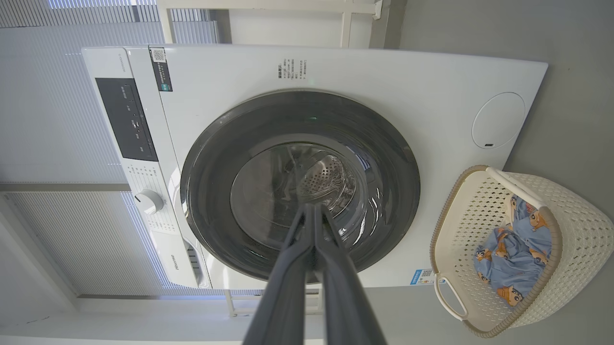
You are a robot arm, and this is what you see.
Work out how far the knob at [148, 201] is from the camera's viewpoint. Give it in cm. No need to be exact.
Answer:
~47 cm
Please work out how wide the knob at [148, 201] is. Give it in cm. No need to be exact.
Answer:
~5 cm
